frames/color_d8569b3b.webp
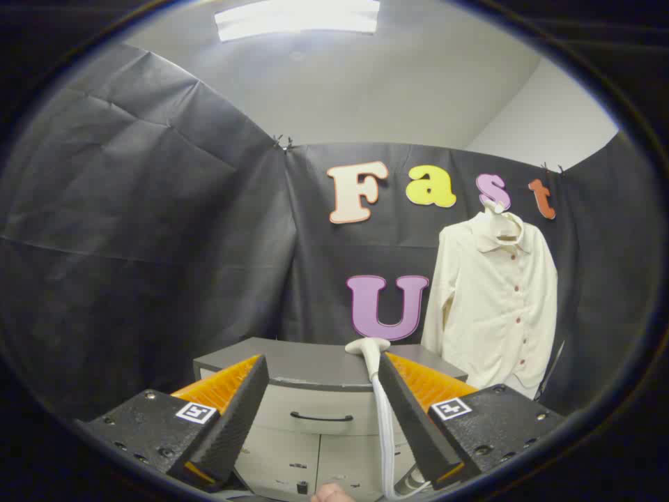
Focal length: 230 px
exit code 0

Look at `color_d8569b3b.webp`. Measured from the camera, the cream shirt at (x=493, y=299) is 461 millimeters away.
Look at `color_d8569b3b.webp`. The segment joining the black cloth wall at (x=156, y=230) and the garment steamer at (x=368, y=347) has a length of 576 millimeters.
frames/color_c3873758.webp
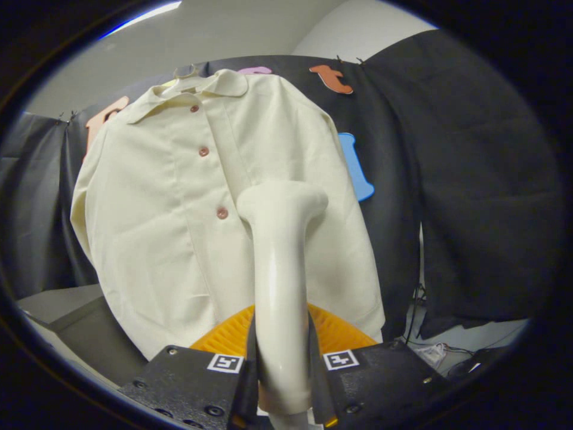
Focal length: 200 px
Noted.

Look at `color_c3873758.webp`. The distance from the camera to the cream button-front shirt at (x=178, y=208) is 217 millimeters.
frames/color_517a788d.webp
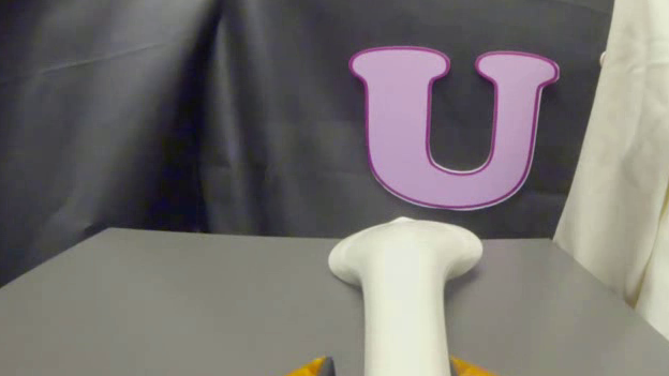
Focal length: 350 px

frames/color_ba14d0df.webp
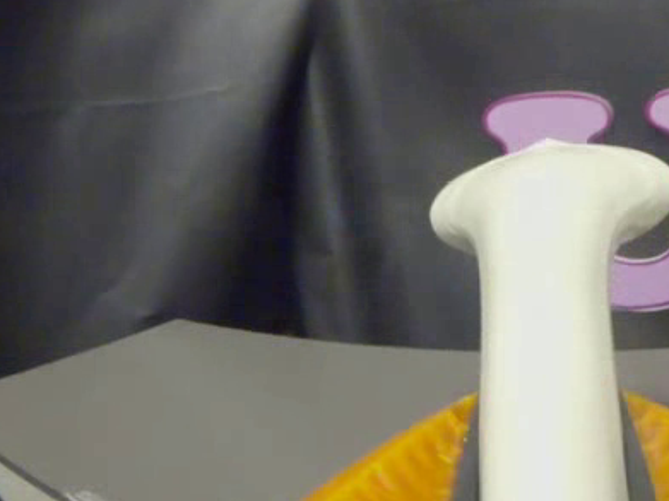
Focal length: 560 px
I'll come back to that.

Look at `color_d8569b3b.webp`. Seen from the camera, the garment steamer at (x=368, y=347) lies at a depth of 455 millimeters.
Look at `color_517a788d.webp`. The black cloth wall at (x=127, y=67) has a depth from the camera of 398 millimeters.
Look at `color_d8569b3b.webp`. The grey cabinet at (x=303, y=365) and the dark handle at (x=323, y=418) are 138 millimeters apart.
